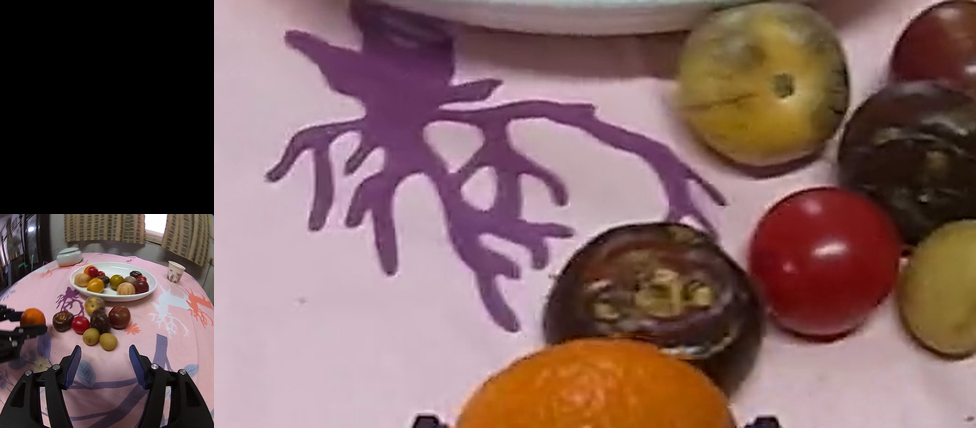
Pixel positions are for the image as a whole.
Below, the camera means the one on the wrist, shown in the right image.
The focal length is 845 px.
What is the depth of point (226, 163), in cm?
20.2
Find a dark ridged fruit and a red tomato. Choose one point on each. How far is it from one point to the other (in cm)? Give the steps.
Dark ridged fruit: at (655, 301), depth ≈ 15.8 cm
Red tomato: at (822, 244), depth ≈ 16.4 cm
Difference across the image ≈ 3.6 cm
Depth difference = 16.4 - 15.8 = 0.6 cm
Distance = sqrt(difference across the image^2 + depth difference^2) = sqrt(3.6^2 + 0.6^2) = 3.6 cm
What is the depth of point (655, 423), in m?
0.098
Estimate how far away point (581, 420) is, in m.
0.096
